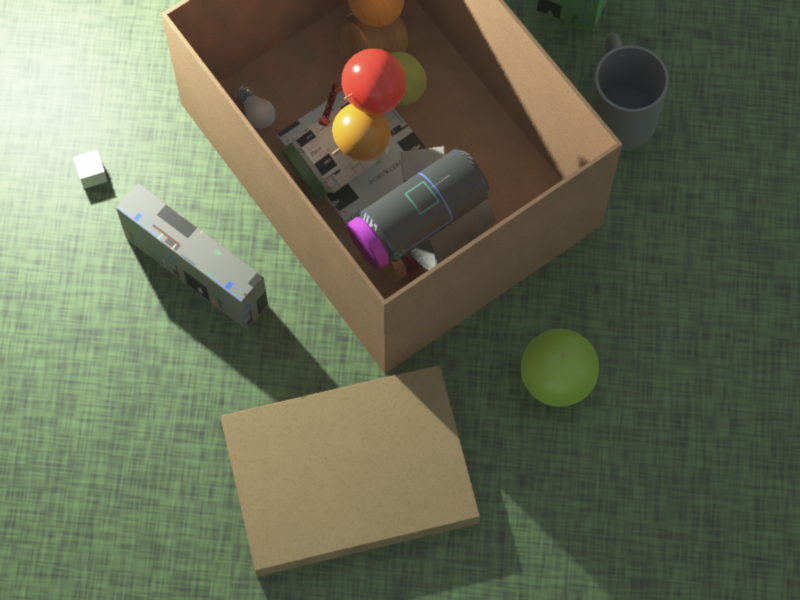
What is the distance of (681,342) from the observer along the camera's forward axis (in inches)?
88.85

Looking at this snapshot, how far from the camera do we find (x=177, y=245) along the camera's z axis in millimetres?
2198

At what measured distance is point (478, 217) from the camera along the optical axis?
2.188m

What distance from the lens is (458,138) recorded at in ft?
7.667

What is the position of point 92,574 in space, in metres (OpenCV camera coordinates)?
(-0.325, 0.290, 2.166)

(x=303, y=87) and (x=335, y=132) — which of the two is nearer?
(x=335, y=132)

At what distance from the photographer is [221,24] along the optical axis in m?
2.244

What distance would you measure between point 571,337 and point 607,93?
1.085ft

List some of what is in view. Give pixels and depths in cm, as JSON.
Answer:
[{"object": "mug", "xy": [629, 91], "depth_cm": 235.7}, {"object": "box", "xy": [349, 470], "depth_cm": 217.5}]

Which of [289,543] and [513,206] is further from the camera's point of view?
[513,206]

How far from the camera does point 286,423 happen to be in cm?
219.3

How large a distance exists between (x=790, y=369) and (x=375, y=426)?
46.1cm

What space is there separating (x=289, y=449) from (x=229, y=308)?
17.2 centimetres

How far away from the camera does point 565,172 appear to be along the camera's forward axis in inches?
90.25

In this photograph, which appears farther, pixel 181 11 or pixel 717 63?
pixel 717 63

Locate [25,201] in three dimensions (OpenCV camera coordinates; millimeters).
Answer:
(-422, -111, 2312)

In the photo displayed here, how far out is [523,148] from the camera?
2.333m
